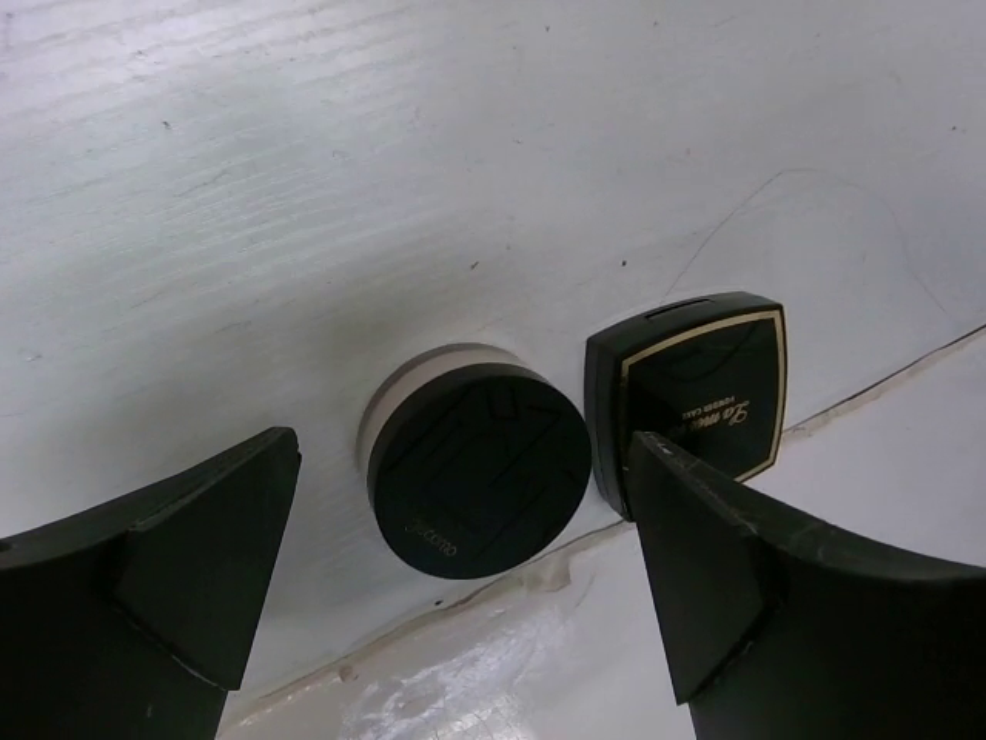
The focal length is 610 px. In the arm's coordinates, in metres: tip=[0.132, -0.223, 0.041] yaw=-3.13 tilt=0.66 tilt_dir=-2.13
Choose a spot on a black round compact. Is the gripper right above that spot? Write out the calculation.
Black round compact: pixel (473, 447)
Spot straight below the gripper: (453, 436)
Gap right in the picture: about 0.005 m
Gap up in the picture: about -0.003 m
Picture right, in the arm's axes = (cos(yaw), sin(yaw)) = (cos(-3.13), sin(-3.13)) = (-1.000, -0.012)
Picture up, in the arm's axes = (-sin(yaw), cos(yaw)) = (0.012, -1.000)
Move = gap right * picture right + gap up * picture up = 0.005 * (-1.000, -0.012) + (-0.003) * (0.012, -1.000) = (-0.005, 0.003) m
Target = tip + move = (0.132, -0.223) + (-0.005, 0.003) = (0.127, -0.220) m
Distance to move = sqrt((-0.005)^2 + 0.003^2) = 0.006 m
Lined up (within 0.02 m)? 0.006 < 0.02, so yes
